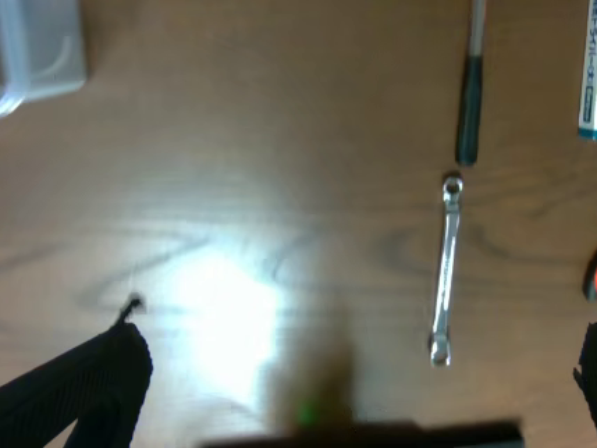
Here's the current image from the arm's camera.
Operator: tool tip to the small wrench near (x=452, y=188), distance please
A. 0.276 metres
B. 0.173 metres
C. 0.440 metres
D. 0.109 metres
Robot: A
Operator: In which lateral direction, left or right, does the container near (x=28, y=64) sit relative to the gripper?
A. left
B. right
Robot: A
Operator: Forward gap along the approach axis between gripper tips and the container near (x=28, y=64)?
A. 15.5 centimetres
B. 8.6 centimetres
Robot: A
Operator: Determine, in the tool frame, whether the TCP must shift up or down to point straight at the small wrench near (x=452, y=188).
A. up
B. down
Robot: B
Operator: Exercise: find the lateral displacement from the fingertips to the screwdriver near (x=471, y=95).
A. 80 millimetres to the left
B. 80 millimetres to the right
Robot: B
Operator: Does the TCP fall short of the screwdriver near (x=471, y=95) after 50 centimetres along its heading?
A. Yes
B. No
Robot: B
